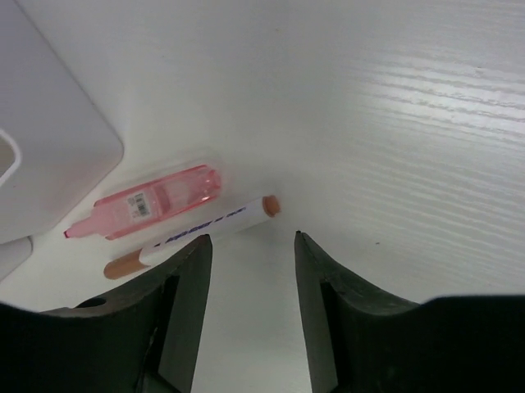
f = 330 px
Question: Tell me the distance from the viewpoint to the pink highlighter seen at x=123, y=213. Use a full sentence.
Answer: The estimated depth of the pink highlighter seen at x=123, y=213 from the camera is 19.2 cm.

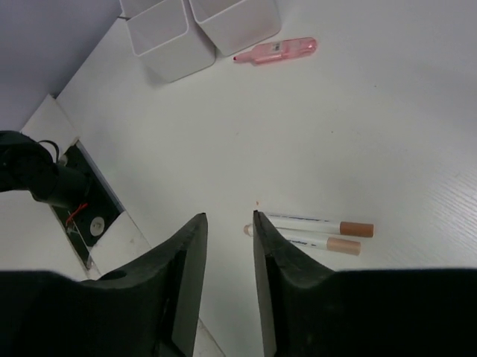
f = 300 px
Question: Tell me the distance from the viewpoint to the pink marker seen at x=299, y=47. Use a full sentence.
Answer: The estimated depth of the pink marker seen at x=299, y=47 from the camera is 36.8 cm.

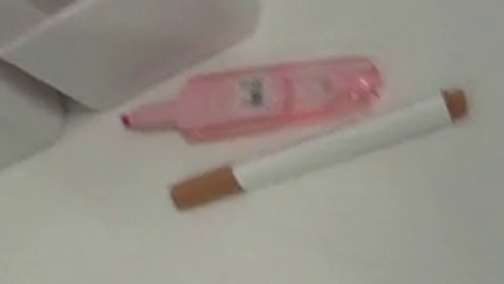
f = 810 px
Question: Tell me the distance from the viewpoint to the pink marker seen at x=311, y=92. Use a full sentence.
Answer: The estimated depth of the pink marker seen at x=311, y=92 from the camera is 32.0 cm.

